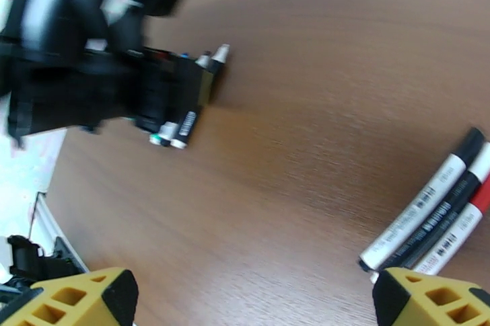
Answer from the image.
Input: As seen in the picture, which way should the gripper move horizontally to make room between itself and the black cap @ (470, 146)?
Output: left
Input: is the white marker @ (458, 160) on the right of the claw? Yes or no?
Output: yes
